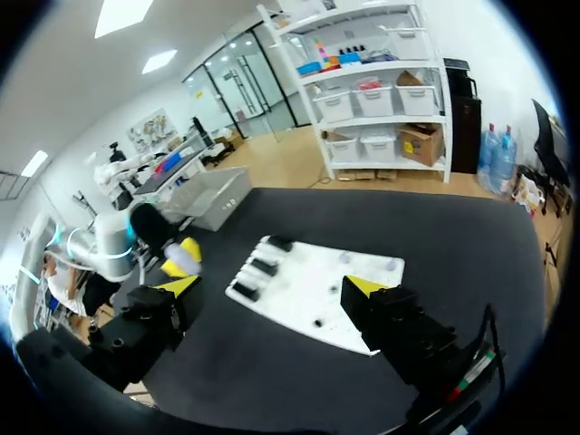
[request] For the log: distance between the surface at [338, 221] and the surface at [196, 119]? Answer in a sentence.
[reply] Taking depth into account, the surface at [338, 221] and the surface at [196, 119] are 165.7 in apart.
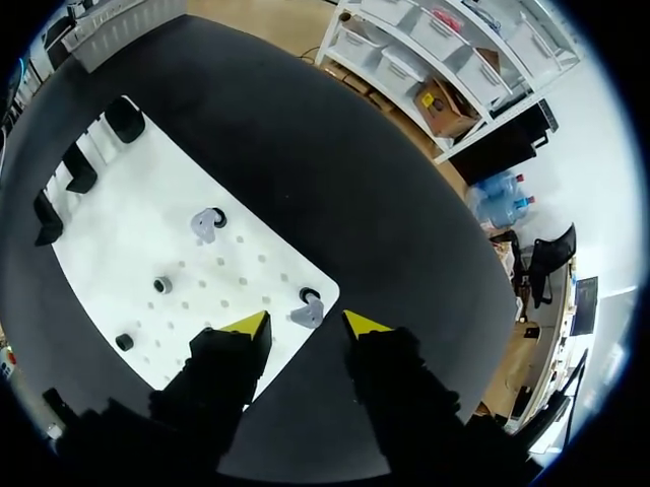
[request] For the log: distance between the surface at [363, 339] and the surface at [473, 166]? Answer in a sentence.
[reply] Taking depth into account, the surface at [363, 339] and the surface at [473, 166] are 68.1 in apart.
